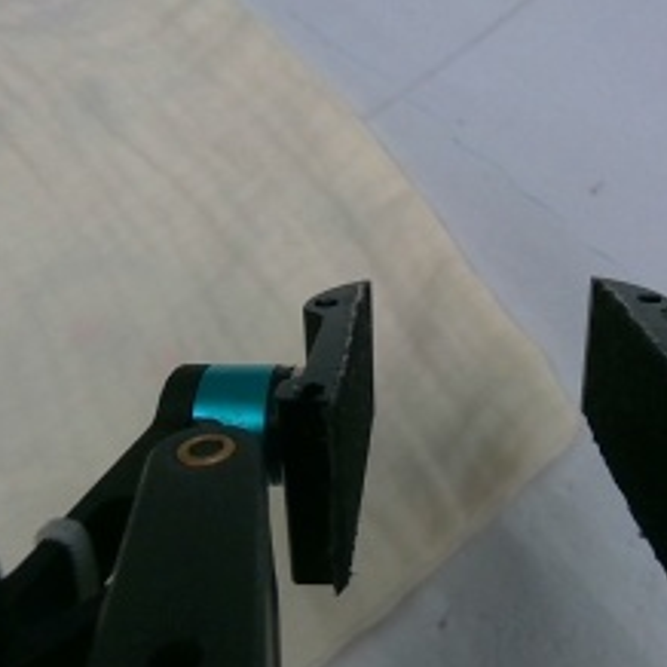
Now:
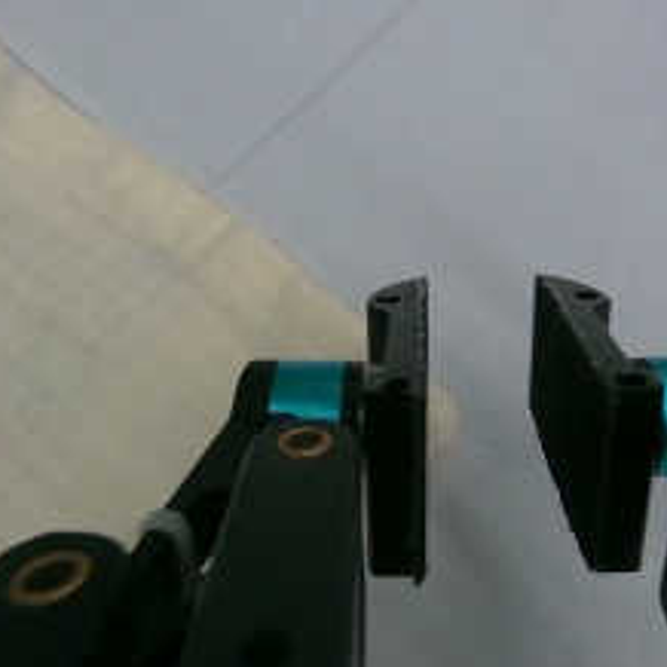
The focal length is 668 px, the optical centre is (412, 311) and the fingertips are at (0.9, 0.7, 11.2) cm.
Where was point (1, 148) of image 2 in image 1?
[227, 81]
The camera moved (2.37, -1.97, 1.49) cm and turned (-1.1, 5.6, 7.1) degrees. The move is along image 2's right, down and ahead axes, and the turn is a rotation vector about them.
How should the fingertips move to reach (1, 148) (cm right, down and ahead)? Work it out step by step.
In image 1: (227, 81)
Lens distortion: small
Corrected for the turn = (227, 81) rotated by (1.1, -5.6, -7.1) degrees = (124, 88)
Disparity in x = 124 - 1 = 123 px
Pixels from centre = 124 - 412 = -288 px
Depth = (focal length × move right - pixels from centre × move ahead) / disparity = (668 × 2.37 - (-288) × 1.49) / 123 = (1583.16 - (-429.12)) / 123 = 2012.28 / 123 = 16.4 cm
Right of the camera = (x - centre x) × depth / focal length = (1 - 412) × 16.4 / 668 = -10.1 cm
Down from the camera = (y - centre y) × depth / focal length = (148 - 311) × 16.4 / 668 = -4.0 cm
Offset = (right, down, depth) - fingertips = (-10.1, -4.0, 16.4) - (0.9, 0.7, 11.2) = (-11.0, -4.7, 5.2) cm
Between the fingers? no
